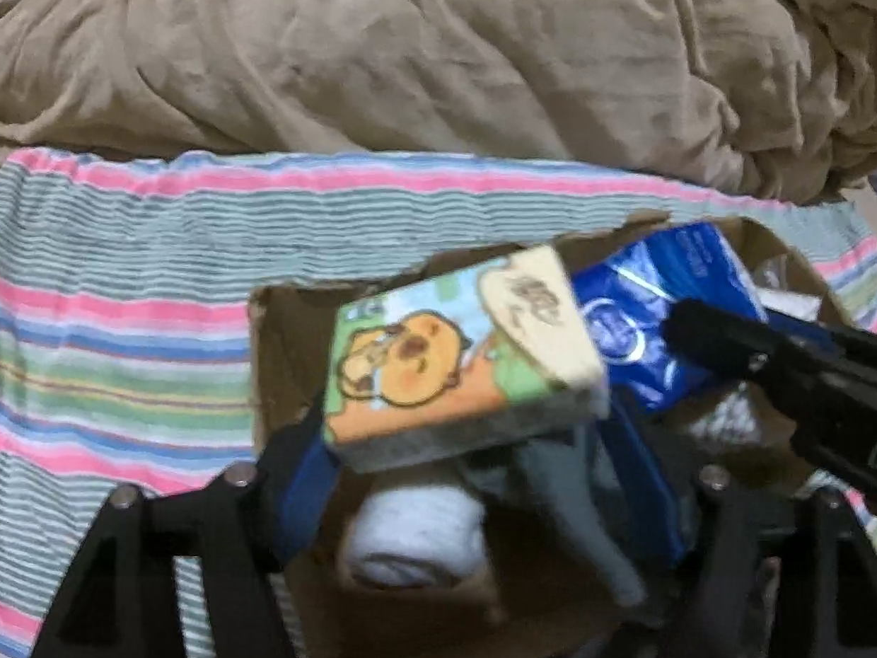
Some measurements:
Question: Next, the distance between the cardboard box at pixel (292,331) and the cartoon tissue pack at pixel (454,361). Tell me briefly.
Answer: Close to 7.1 centimetres.

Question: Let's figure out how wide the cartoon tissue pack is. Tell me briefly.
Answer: About 6.3 centimetres.

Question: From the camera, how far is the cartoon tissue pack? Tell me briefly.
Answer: Its depth is about 9.4 centimetres.

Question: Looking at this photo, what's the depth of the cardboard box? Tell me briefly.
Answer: About 13.6 centimetres from the camera.

